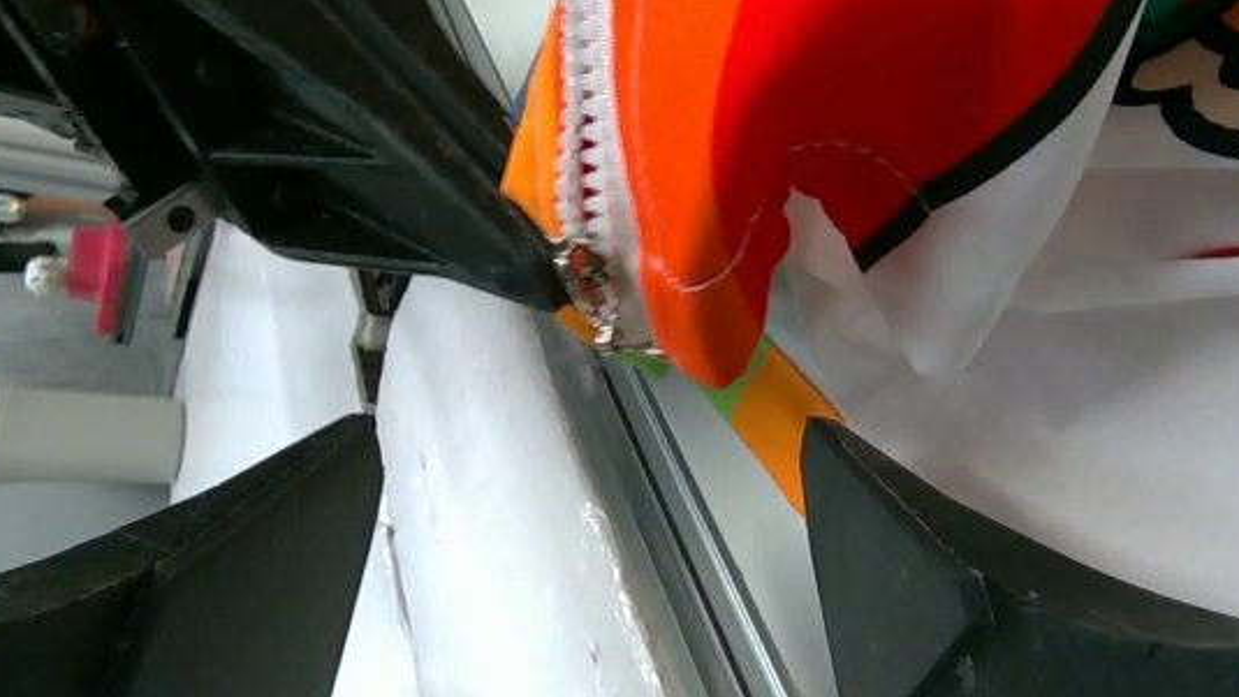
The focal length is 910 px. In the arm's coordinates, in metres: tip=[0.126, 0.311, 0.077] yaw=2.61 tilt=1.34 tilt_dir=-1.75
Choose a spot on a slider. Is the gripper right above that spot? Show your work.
Slider: at (591, 292)
Spot straight below the gripper: (836, 463)
Offset right in the image ≈ 0.012 m, after correcting for the viewing angle (in raw pixels, the point is left of the landing spot)
Offset up in the image ≈ 0.021 m
Image right, in the arm's axes = (cos(yaw), sin(yaw)) = (cos(2.61), sin(2.61)) = (-0.862, 0.507)
Image up, in the arm's axes = (-sin(yaw), cos(yaw)) = (-0.507, -0.862)
Move = offset right × image right + offset up × image up = 0.012 × (-0.862, 0.507) + 0.021 × (-0.507, -0.862) = (-0.021, -0.012) m
New position = tip + move = (0.126, 0.311) + (-0.021, -0.012) = (0.105, 0.299) m
Length of the move = √((-0.021)² + (-0.012)²) = 0.024 m
Lined up (within 0.02 m)? 0.024 ≥ 0.02, so no
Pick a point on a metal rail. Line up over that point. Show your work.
Metal rail: at (723, 584)
Spot straight below the gripper: (836, 463)
Offset right in the image ≈ -0.042 m
Offset up in the image ≈ -0.022 m
Image right, in the arm's axes = (cos(yaw), sin(yaw)) = (cos(2.61), sin(2.61)) = (-0.862, 0.507)
Image up, in the arm's axes = (-sin(yaw), cos(yaw)) = (-0.507, -0.862)
Move = offset right × image right + offset up × image up = -0.042 × (-0.862, 0.507) + (-0.022) × (-0.507, -0.862) = (0.047, -0.002) m
New position = tip + move = (0.126, 0.311) + (0.047, -0.002) = (0.173, 0.309) m
Length of the move = √(0.047² + (-0.002)²) = 0.047 m
Lined up before moving (within 0.02 m)? 0.047 ≥ 0.02, so no
